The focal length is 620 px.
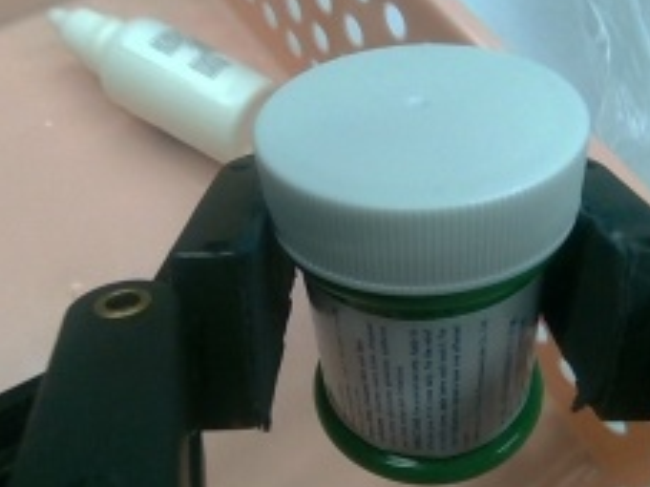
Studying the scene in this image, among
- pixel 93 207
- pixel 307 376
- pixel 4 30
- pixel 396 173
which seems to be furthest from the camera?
pixel 4 30

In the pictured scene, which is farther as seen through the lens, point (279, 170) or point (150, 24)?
point (150, 24)

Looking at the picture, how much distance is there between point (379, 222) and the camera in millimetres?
61

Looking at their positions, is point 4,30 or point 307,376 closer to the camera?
point 307,376

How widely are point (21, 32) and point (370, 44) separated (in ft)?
0.465

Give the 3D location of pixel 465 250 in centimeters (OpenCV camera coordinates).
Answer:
(1.4, 0.1, 6.2)

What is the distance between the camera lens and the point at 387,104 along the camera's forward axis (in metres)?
0.074

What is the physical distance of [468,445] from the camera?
0.294 feet

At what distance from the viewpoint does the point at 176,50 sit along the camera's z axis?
194 millimetres

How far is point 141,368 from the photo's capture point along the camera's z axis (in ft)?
0.212

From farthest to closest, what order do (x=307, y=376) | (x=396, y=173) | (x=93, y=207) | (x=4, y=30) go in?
(x=4, y=30), (x=93, y=207), (x=307, y=376), (x=396, y=173)

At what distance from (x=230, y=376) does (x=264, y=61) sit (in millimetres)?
169

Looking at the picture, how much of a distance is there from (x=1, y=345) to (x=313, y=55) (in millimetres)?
126

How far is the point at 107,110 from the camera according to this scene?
22.0 centimetres

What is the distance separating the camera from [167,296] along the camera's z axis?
0.076 meters

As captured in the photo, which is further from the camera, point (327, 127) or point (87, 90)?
point (87, 90)

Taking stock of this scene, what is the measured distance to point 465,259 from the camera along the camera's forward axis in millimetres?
63

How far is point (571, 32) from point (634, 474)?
17.0cm

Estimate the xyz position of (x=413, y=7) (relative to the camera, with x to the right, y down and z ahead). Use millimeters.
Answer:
(21, -54, 141)

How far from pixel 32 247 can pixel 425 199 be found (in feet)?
0.558

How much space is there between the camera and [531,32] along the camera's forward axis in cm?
23.9

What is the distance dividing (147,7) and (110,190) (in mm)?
80

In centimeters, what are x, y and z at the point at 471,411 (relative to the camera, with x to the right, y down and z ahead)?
(2.1, 2.4, 8.6)
